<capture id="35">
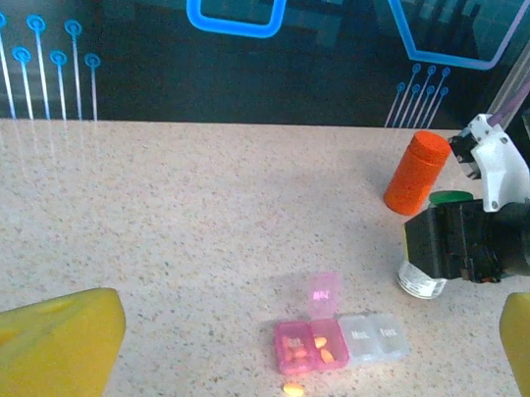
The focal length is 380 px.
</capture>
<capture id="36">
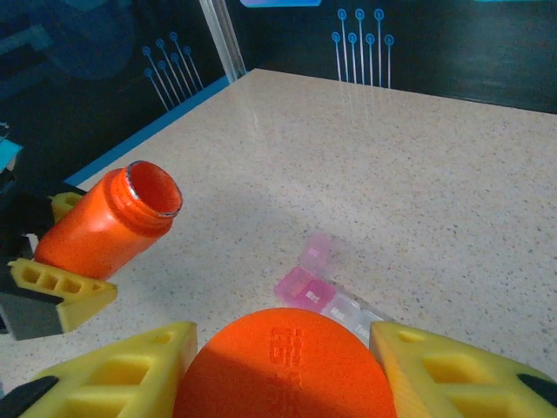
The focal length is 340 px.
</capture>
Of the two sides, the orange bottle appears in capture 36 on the left.
